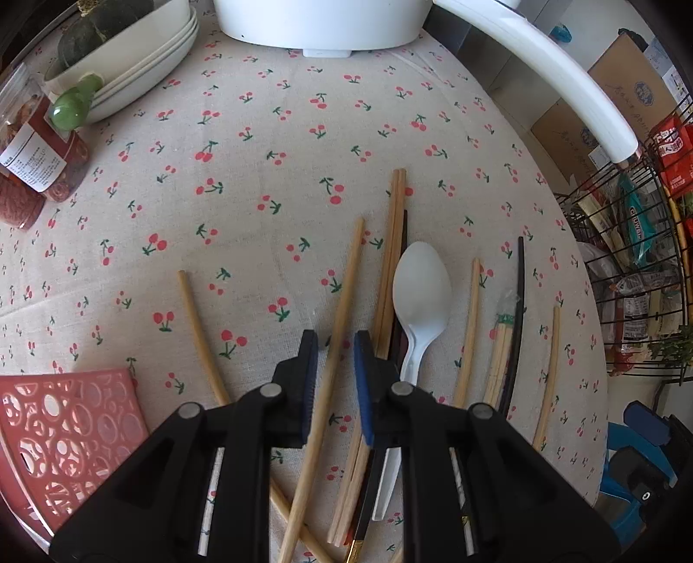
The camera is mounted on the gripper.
The point at (142, 259) is how far from the camera in inches?
4.9 inches.
Is the point at (262, 404) nearer the camera than the point at (162, 464) is?
No.
Figure out whether the point at (310, 375) or the point at (395, 122) is nearer the camera.
The point at (310, 375).
How far away from the viewer does the point at (233, 230) sit in inches?
5.3 inches.
How far off is the point at (551, 195) from whoever took this picture in inches?
6.8 inches.
If you measured straight from the point at (551, 195) to the point at (395, 122) with a ruler, what would you get in inches?
6.1 inches.
Report the point-to-point distance between the point at (233, 230) and the point at (262, 404). Answer in inches.
3.8 inches.
